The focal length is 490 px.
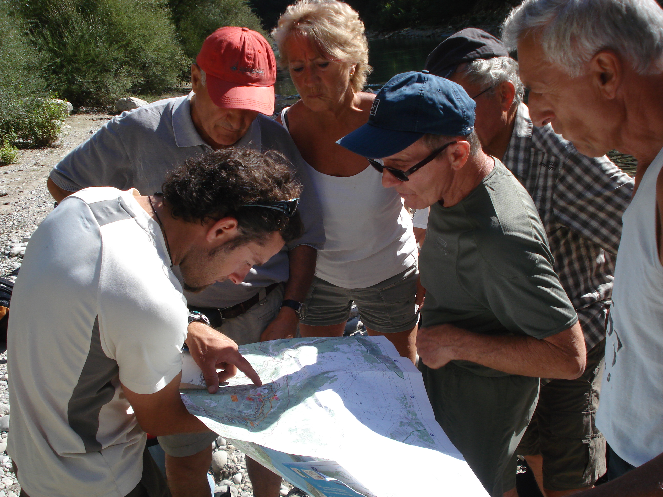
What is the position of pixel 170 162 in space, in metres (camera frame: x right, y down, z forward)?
(-0.72, -0.38, 2.16)

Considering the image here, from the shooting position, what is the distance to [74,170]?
2.18 m

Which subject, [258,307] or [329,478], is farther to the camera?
[258,307]

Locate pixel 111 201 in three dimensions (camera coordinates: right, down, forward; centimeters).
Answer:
(-61, -13, 135)

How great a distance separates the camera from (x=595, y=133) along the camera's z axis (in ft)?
4.41

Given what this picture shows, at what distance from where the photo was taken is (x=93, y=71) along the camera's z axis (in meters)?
17.4

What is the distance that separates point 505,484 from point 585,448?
56 cm

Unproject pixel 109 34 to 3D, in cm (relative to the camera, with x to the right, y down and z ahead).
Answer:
(-884, -851, 1934)

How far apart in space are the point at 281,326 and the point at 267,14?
68.9 meters

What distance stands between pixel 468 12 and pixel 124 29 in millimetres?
33287

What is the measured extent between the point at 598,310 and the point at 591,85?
3.21 ft

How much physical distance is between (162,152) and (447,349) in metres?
1.47

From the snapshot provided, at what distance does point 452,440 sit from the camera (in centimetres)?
166

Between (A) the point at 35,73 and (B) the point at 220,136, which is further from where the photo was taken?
(A) the point at 35,73

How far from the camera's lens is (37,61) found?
1413 centimetres

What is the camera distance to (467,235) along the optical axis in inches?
58.9

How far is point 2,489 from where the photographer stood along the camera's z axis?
2.49 m

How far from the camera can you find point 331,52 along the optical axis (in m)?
2.28

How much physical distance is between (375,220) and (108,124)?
4.36ft

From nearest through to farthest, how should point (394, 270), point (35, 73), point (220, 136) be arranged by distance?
point (220, 136)
point (394, 270)
point (35, 73)

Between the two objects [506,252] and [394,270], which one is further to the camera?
[394,270]

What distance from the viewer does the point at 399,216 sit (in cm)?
256

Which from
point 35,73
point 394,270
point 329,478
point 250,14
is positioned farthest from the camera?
point 250,14
